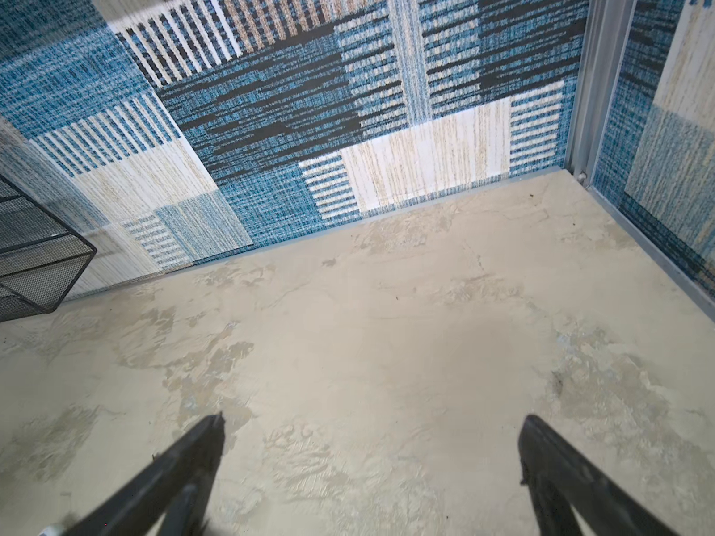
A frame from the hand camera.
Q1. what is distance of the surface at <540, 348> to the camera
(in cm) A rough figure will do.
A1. approximately 28 cm

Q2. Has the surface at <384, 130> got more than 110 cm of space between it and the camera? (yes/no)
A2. no

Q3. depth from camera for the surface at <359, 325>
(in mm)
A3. approximately 368 mm

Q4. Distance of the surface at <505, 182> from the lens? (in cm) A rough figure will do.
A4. approximately 48 cm

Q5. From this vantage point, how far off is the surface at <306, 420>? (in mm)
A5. approximately 313 mm

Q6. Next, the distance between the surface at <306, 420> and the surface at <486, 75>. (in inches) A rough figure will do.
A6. approximately 18 in

